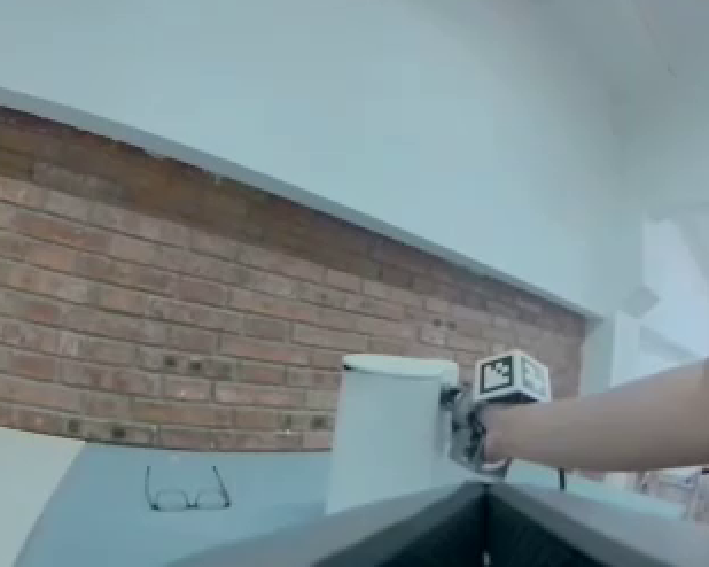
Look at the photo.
[request] What's the 3D distance point 657,102 to point 421,154?
[a] 42.5 inches
[b] 78.1 inches
[c] 12.6 inches
[d] 23.1 inches
[reply] [b] 78.1 inches
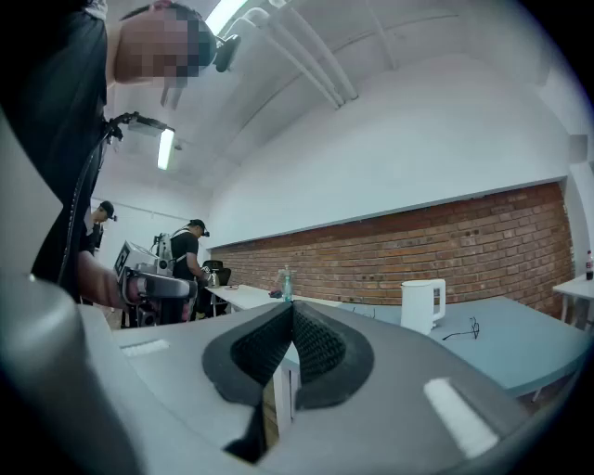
[request] What's the 3D distance point 180,192 to point 269,280?
[a] 136.0 inches
[b] 94.7 inches
[c] 66.0 inches
[reply] [a] 136.0 inches
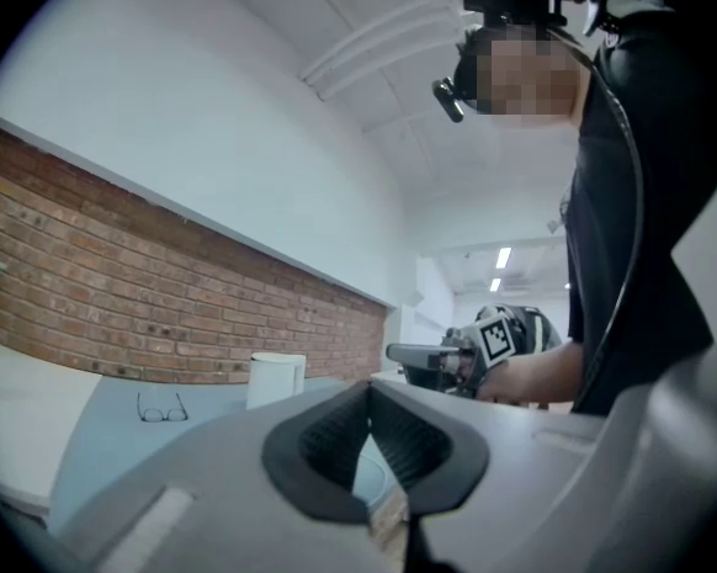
[request] What's the 3D distance point 307,146 to point 420,137?
[a] 34.2 inches
[b] 58.1 inches
[reply] [b] 58.1 inches
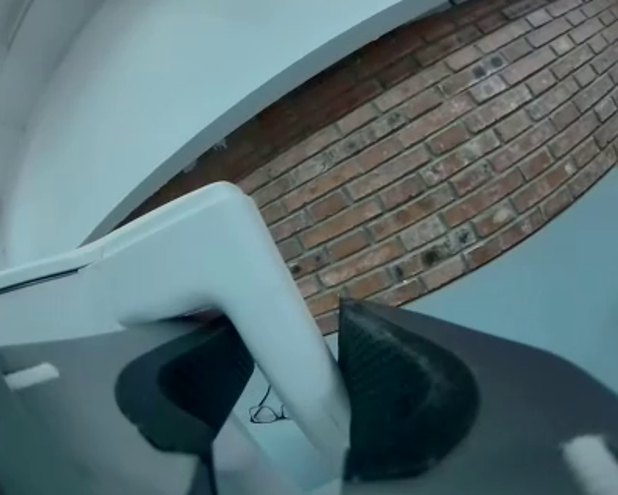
[request] What's the 3D distance point 257,279 to point 126,69?
[a] 21.3 inches
[b] 9.7 inches
[c] 103.3 inches
[d] 46.9 inches
[reply] [d] 46.9 inches
